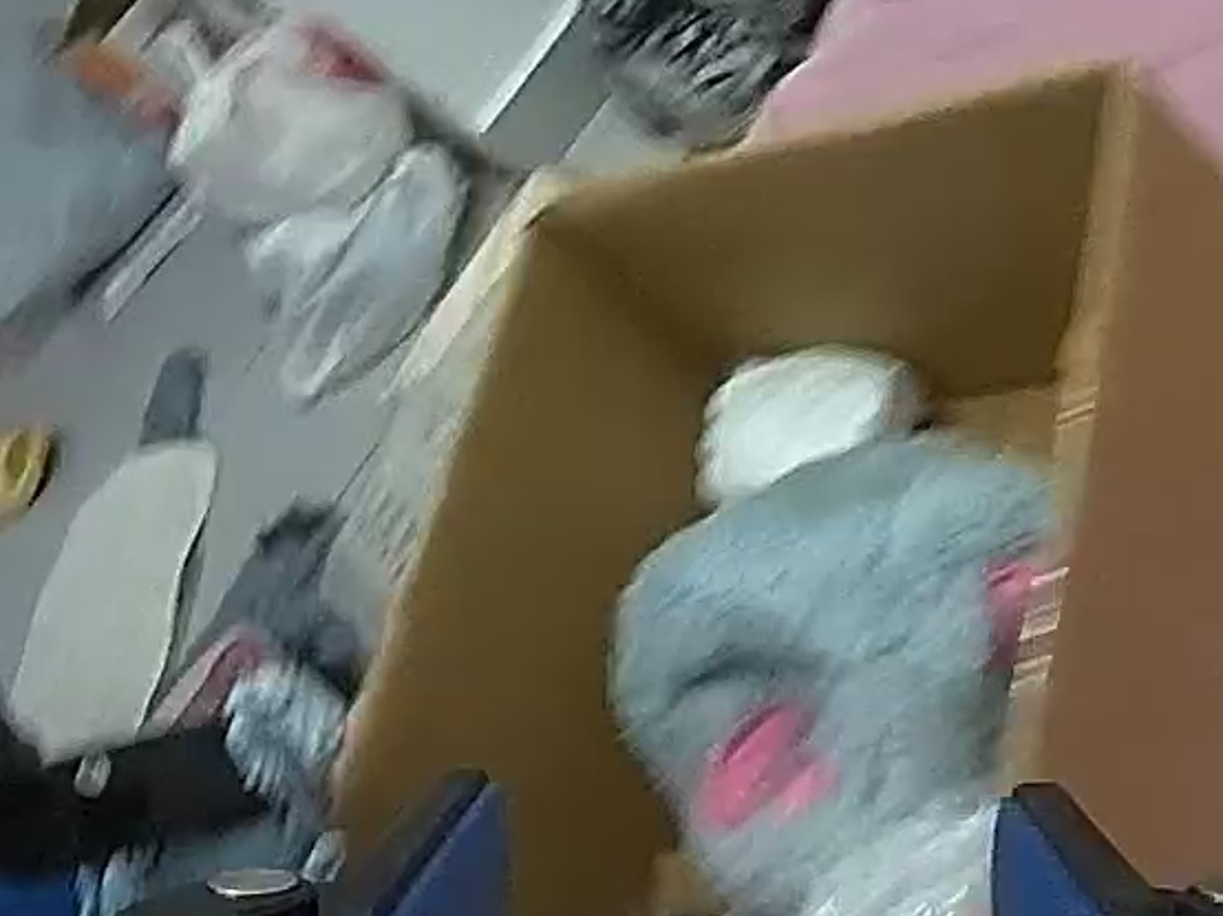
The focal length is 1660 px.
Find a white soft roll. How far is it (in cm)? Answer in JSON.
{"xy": [791, 409], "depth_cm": 36.6}
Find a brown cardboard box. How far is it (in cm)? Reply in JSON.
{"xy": [1160, 650], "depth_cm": 24.4}
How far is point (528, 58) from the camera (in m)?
1.44
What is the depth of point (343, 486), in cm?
140.9
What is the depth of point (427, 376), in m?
1.35
